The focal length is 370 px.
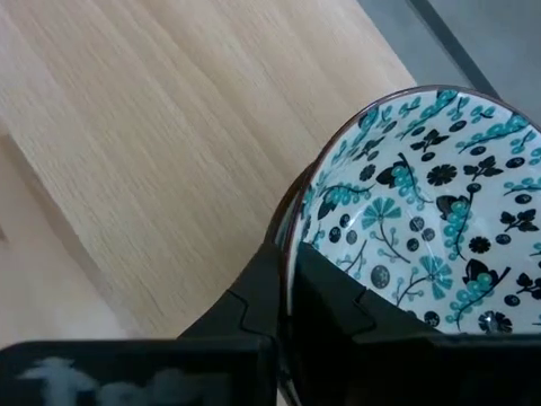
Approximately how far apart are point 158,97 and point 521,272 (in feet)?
0.59

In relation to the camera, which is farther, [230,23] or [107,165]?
[230,23]

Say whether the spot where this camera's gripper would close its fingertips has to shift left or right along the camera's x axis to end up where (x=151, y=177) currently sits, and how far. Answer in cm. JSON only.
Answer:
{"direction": "left", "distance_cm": 6.3}

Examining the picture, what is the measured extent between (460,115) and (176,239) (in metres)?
0.13

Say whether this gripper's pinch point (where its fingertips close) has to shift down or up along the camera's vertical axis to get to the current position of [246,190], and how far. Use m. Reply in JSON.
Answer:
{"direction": "up", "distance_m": 0.024}

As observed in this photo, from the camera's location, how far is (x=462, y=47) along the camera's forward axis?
1.37 meters

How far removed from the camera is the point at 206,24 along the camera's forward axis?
19.0 centimetres

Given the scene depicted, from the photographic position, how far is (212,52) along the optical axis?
0.616 feet

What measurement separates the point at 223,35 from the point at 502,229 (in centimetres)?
16.2

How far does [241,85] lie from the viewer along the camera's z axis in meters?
0.19

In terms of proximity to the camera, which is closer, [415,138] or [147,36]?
[415,138]

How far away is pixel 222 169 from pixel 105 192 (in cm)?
5.6

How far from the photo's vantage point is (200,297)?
167mm

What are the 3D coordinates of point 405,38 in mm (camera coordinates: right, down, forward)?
(484, -591, 1323)

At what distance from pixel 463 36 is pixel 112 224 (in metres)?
1.58

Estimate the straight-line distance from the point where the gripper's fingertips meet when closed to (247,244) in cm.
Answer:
6.8

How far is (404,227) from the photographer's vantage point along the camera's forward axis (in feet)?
0.53

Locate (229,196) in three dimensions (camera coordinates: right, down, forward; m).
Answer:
(-0.020, -0.003, 0.178)

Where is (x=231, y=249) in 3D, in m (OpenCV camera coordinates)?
(-0.019, 0.022, 0.174)

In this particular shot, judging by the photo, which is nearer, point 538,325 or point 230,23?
point 538,325

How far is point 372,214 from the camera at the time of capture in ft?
0.51

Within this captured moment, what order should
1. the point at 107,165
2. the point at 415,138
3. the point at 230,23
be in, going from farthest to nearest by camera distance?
1. the point at 230,23
2. the point at 107,165
3. the point at 415,138

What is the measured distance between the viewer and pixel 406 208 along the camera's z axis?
16.1 cm

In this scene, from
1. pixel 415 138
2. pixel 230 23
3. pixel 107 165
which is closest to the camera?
pixel 415 138

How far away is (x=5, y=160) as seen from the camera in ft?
0.96

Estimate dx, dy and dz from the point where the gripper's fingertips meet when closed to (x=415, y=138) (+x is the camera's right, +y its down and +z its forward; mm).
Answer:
(51, -44, 37)

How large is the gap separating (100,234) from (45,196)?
6.83 inches
